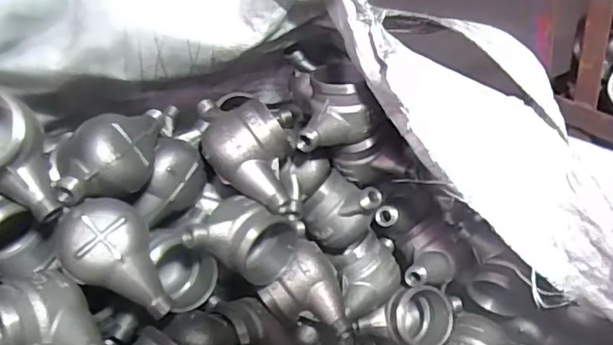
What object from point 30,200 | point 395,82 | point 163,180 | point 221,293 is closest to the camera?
point 30,200

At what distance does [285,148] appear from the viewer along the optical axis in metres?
0.61

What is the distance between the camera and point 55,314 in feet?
1.57

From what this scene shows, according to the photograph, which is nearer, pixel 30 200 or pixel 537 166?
pixel 30 200

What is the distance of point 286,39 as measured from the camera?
0.65m

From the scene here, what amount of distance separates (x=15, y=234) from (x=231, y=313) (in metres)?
0.23

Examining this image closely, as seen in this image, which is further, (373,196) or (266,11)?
(373,196)

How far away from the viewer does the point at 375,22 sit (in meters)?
0.56

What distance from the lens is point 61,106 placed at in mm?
716

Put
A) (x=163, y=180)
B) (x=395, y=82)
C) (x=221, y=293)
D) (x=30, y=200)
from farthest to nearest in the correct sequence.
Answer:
(x=221, y=293), (x=163, y=180), (x=395, y=82), (x=30, y=200)

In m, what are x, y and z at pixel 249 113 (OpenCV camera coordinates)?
(-0.060, -0.062, 0.607)

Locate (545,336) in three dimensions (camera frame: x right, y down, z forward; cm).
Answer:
(30.7, 21.1, 74.1)

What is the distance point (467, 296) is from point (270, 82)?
39.2 centimetres

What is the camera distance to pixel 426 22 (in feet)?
2.02

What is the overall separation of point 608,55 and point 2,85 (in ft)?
2.60

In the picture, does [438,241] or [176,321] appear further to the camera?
[438,241]

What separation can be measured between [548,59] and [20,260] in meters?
0.85

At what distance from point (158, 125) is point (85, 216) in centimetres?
14.5

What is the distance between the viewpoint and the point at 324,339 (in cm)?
66.6

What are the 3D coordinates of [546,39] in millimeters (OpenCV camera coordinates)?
(397, -220, 951)

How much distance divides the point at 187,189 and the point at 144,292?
5.76 inches

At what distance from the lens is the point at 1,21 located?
22.72 inches

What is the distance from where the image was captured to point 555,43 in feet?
3.13
